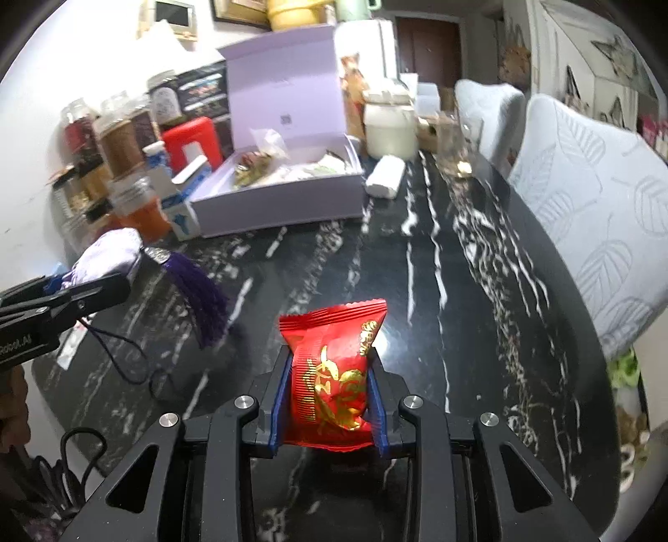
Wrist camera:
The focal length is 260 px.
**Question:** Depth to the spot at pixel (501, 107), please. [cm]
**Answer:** Somewhere near 38.2 centimeters.

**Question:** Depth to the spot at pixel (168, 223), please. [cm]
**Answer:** Somewhere near 33.1 centimeters.

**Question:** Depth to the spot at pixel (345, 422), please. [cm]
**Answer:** Somewhere near 8.9 centimeters.

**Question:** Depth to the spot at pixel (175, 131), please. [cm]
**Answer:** Somewhere near 31.5 centimeters.

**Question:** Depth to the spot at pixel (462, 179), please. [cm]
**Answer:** Somewhere near 37.8 centimeters.

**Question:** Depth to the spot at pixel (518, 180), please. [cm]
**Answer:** Somewhere near 37.8 centimeters.

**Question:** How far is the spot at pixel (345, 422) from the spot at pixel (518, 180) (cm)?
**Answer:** Roughly 53.8 centimeters.

